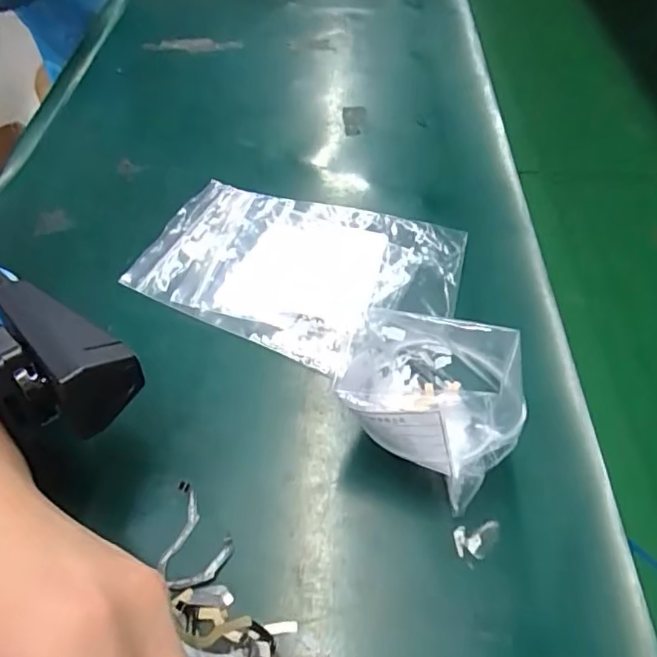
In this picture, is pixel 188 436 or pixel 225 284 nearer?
pixel 188 436

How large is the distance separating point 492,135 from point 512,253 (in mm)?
118

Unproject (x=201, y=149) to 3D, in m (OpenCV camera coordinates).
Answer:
(-0.093, -0.132, 0.394)

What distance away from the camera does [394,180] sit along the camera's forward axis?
0.371 meters

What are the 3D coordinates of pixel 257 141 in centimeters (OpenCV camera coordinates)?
(-5.3, -13.8, 39.7)

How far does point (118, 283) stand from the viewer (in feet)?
1.031

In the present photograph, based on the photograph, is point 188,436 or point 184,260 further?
point 184,260

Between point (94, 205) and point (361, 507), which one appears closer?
point (361, 507)

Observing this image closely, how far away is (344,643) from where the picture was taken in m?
0.215

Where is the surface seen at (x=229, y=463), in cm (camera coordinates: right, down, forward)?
(-4.5, 6.0, 25.3)

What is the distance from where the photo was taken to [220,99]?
0.435 metres

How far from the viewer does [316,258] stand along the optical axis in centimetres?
32.1

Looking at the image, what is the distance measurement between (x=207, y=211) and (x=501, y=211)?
185 millimetres

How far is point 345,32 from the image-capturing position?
490mm

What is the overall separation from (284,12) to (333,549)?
1.633ft

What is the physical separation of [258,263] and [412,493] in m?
0.151

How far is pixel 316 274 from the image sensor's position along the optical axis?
312mm

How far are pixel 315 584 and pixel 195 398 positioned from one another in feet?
0.332

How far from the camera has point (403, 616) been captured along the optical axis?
0.724 ft

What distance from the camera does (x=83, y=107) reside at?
0.428m

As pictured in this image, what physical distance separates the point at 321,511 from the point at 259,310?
0.360 ft

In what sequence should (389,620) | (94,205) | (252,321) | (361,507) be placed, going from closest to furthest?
1. (389,620)
2. (361,507)
3. (252,321)
4. (94,205)

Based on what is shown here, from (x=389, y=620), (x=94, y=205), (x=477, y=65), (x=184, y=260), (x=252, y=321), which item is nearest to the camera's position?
(x=389, y=620)
